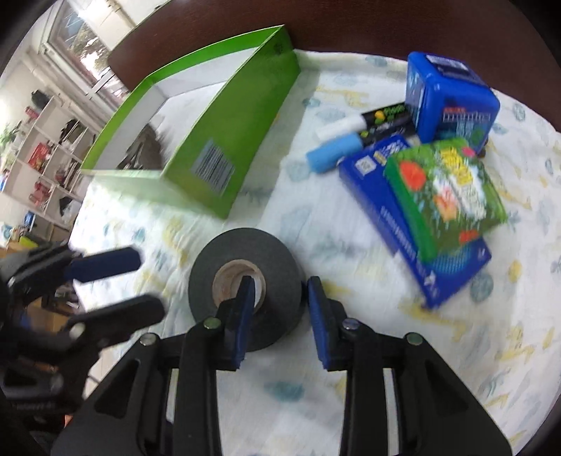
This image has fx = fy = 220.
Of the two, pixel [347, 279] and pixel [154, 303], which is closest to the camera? Pixel [154, 303].
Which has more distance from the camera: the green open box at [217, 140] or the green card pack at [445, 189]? The green open box.
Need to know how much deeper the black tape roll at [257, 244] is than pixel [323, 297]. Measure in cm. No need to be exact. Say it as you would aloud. Three centimetres.
